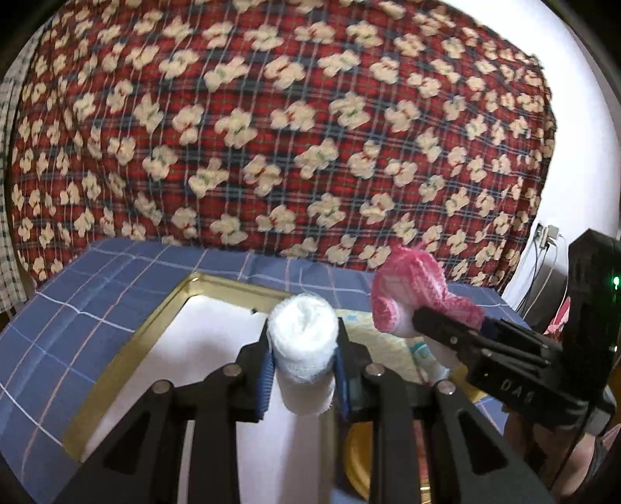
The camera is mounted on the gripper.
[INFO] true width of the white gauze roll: 2.5cm
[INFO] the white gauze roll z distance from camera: 9.0cm
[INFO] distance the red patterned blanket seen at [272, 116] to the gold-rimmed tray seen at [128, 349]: 40.4cm
